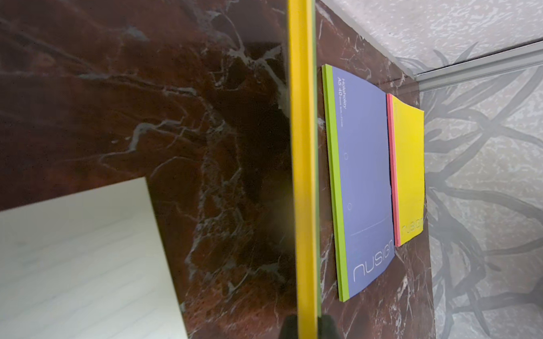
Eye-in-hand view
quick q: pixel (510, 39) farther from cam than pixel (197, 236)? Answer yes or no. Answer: Yes
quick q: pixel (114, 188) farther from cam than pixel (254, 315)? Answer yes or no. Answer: No
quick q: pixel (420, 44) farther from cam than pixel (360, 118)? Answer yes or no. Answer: Yes
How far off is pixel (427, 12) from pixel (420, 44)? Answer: 4.2 inches
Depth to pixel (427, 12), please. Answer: 14.1 inches
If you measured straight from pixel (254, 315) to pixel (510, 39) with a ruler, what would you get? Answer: 23.6 inches
